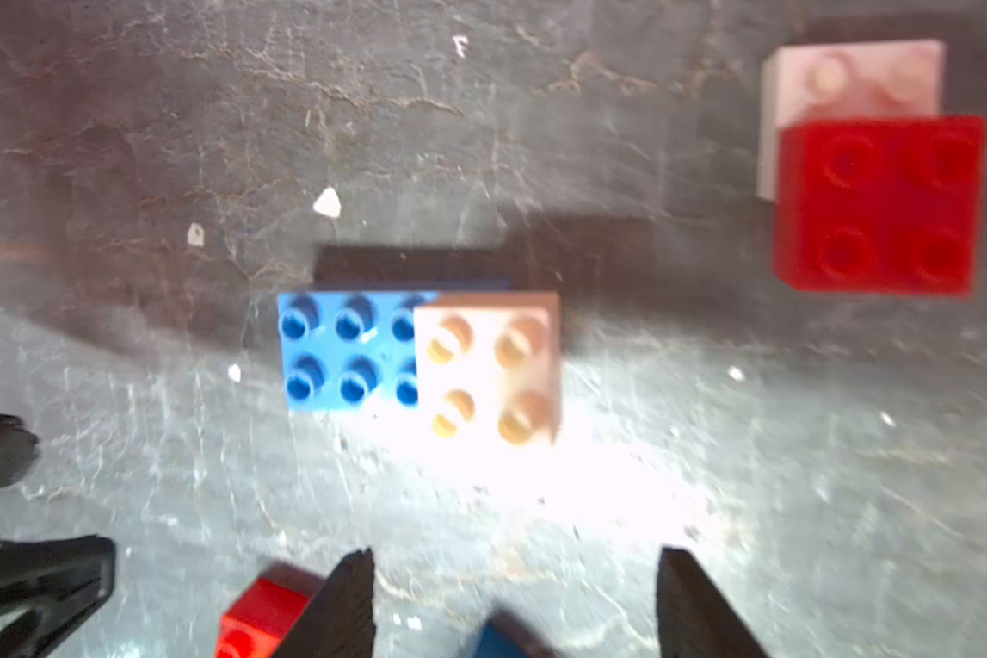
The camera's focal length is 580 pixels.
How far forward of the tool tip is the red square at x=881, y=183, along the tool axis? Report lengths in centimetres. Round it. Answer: ~4 centimeters.
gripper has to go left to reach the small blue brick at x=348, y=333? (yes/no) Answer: Yes.
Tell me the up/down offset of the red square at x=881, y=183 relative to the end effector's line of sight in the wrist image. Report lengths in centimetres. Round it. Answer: Up by 5 centimeters.
